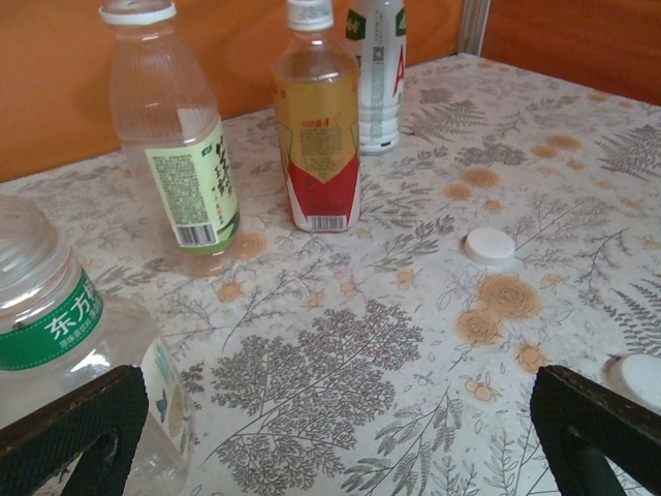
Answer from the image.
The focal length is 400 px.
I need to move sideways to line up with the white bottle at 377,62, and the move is 4 centimeters to the right.
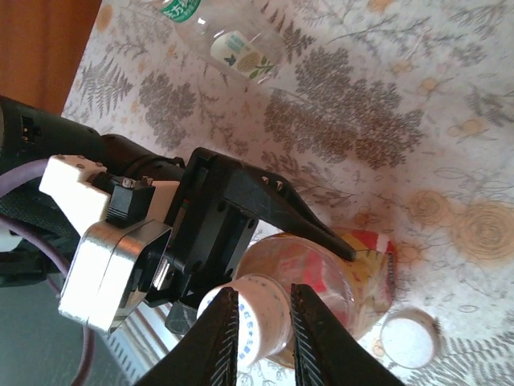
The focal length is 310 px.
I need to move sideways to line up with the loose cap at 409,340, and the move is 11 centimeters to the right.
